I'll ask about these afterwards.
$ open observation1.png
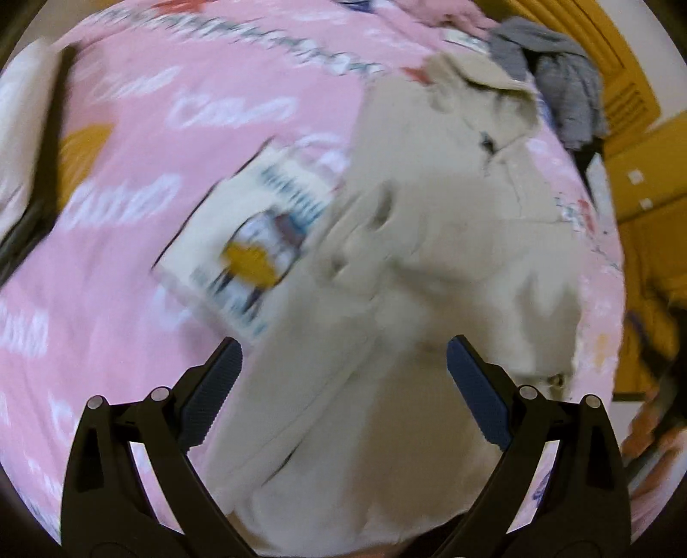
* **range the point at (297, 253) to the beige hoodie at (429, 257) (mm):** 140
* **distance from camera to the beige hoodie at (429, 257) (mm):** 269
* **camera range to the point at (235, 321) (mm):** 199
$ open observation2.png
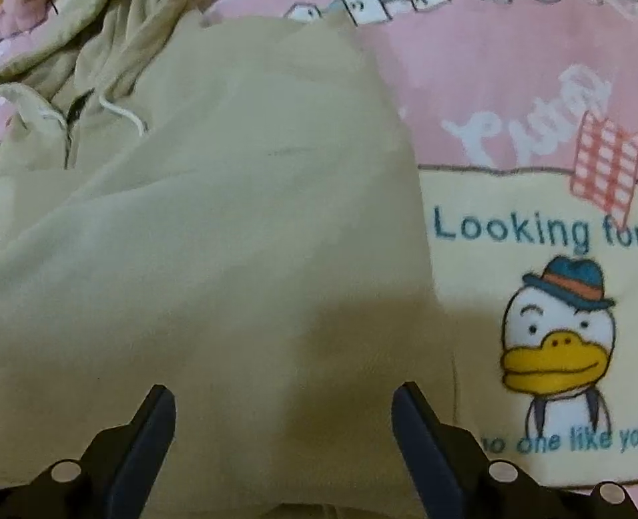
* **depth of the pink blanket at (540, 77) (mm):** 241
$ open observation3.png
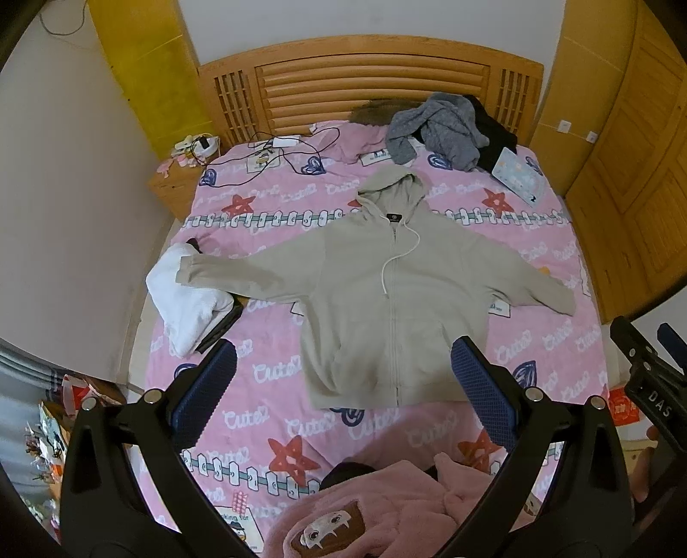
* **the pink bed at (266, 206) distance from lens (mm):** 1035
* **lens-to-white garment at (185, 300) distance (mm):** 726
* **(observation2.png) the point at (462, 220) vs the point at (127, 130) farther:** point at (127, 130)
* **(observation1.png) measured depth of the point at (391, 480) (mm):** 206
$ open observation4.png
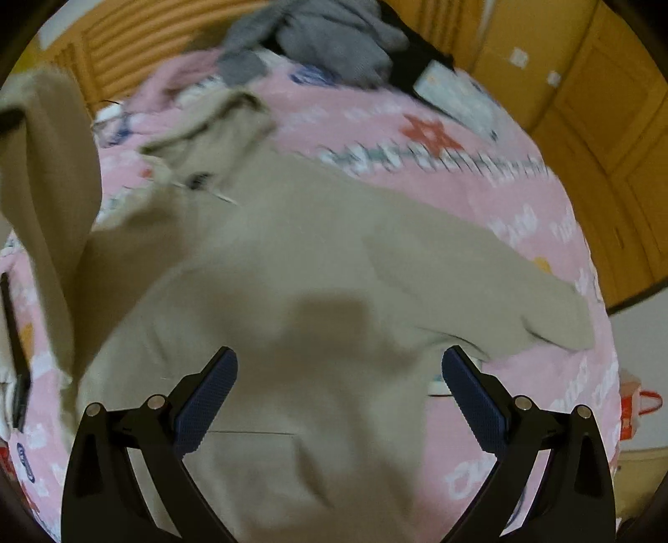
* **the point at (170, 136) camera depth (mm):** 398
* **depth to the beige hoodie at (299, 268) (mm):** 347
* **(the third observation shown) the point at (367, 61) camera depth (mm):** 929
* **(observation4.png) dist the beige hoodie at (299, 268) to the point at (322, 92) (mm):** 442
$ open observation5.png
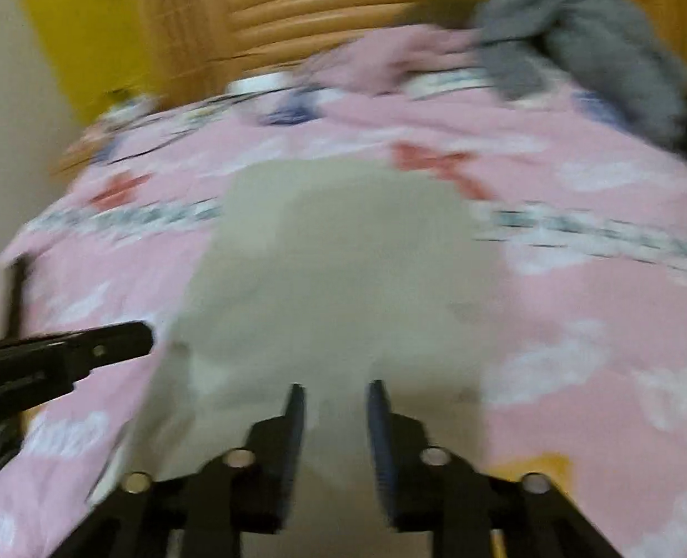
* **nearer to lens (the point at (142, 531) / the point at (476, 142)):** point at (142, 531)
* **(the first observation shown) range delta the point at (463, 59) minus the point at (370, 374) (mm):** 136
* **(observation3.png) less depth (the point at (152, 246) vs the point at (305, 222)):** point at (305, 222)
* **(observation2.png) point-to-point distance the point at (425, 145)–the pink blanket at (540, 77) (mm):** 118
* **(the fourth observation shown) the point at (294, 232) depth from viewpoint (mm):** 364
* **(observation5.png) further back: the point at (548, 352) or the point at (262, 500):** point at (548, 352)
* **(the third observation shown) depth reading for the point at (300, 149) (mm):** 1172
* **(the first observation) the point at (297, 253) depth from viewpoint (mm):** 229
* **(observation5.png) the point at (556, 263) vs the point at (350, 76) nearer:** point at (556, 263)
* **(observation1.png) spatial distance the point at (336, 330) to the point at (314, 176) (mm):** 151
